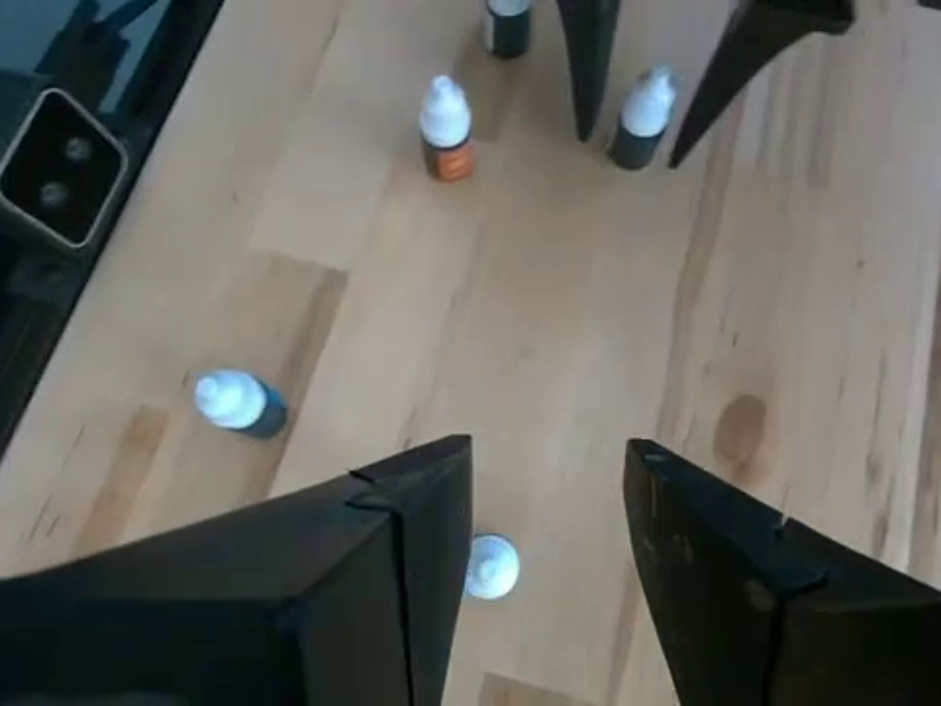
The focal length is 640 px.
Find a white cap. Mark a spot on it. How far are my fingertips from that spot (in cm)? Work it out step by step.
Where the fingertips would meet: pixel (557, 464), depth ≈ 10.9 cm
White cap: pixel (447, 110), depth ≈ 21.7 cm
Forward = object depth − fingertip depth = 21.7 − 10.9 = 10.8 cm
Right of the fingertips ≈ -2.7 cm
Down from the fingertips ≈ -10.2 cm
Total distance = √(forward² + right² + down²) = √(10.8² + (-2.7)² + (-10.2)²) = 15.1 cm
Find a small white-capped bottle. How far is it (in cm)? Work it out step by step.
Position in the image: (242, 404)
Edge pixels: (233, 428), (249, 374)
Apparent span = √((249 − 233)² + (428 − 374)²) = 56 px
Actual span ≈ 1.8 cm
Depth = focal length × actual span / apparent span = 640 × 1.8 / 56 = 20.6 cm
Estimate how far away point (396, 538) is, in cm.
6.6
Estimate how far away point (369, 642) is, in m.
0.050
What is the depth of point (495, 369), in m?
0.236
